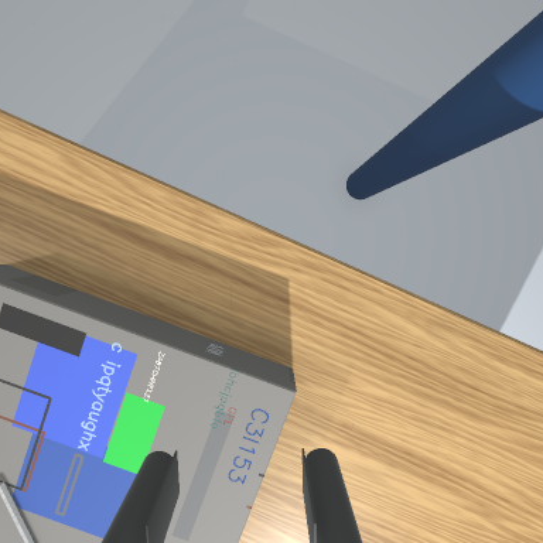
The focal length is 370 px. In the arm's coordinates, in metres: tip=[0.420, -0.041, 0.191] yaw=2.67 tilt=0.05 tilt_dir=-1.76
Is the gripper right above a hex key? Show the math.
Hex key: pixel (16, 514)
Going straight down, the gripper lands at: (256, 354)
Offset right in the image ~ -0.134 m
Offset up in the image ~ -0.075 m
Image right, in the arm's axes = (cos(yaw), sin(yaw)) = (cos(2.67), sin(2.67)) = (-0.891, 0.454)
Image up, in the arm's axes = (-sin(yaw), cos(yaw)) = (-0.454, -0.891)
Move = offset right * image right + offset up * image up = -0.134 * (-0.891, 0.454) + (-0.075) * (-0.454, -0.891) = (0.153, 0.006) m
Target = tip + move = (0.420, -0.041) + (0.153, 0.006) = (0.573, -0.035) m
Length of the move = sqrt(0.153**2 + 0.006**2) = 0.153 m
Lined up (within 0.02 m)? 0.153 >= 0.02, so no
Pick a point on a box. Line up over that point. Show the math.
Box: pixel (79, 417)
Going straight down, the gripper lands at: (256, 354)
Offset right in the image ~ -0.096 m
Offset up in the image ~ -0.022 m
Image right, in the arm's axes = (cos(yaw), sin(yaw)) = (cos(2.67), sin(2.67)) = (-0.891, 0.454)
Image up, in the arm's axes = (-sin(yaw), cos(yaw)) = (-0.454, -0.891)
Move = offset right * image right + offset up * image up = -0.096 * (-0.891, 0.454) + (-0.022) * (-0.454, -0.891) = (0.096, -0.024) m
Target = tip + move = (0.420, -0.041) + (0.096, -0.024) = (0.516, -0.065) m
Length of the move = sqrt(0.096**2 + (-0.024)**2) = 0.099 m
Lined up to begin with (within 0.02 m)? 0.099 >= 0.02, so no
